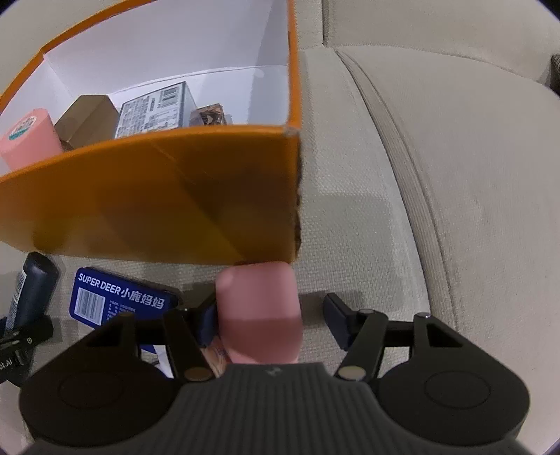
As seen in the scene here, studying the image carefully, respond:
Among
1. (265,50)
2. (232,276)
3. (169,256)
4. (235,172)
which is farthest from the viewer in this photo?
(265,50)

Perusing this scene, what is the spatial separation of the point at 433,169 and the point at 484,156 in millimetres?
79

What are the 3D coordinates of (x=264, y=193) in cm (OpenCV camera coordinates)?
(-0.4, -1.3, 7.8)

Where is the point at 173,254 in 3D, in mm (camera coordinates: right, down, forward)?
(-61, 11, 144)

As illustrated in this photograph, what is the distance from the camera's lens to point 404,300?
0.156 metres

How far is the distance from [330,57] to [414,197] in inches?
8.18

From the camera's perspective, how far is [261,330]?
10.7 centimetres

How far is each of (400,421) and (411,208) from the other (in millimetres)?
171

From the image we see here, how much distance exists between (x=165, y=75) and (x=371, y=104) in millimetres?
225

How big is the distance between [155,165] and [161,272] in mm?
117

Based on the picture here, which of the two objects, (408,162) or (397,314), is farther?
(408,162)

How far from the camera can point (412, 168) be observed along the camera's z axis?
191 millimetres

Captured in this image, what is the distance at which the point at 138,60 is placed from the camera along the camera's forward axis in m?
0.207

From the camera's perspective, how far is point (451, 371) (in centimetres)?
5.0

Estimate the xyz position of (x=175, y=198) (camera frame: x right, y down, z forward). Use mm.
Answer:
(-34, -13, 82)

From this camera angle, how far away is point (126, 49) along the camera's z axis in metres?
0.189

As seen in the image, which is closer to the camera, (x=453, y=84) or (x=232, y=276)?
(x=232, y=276)

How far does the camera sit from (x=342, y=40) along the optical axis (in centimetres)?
29.1

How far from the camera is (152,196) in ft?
0.264

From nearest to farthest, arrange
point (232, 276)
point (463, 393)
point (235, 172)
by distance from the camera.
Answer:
point (463, 393) → point (235, 172) → point (232, 276)

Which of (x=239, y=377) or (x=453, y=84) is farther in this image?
(x=453, y=84)

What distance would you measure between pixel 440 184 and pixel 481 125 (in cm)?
13.1

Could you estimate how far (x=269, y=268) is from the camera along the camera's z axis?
12.5 cm
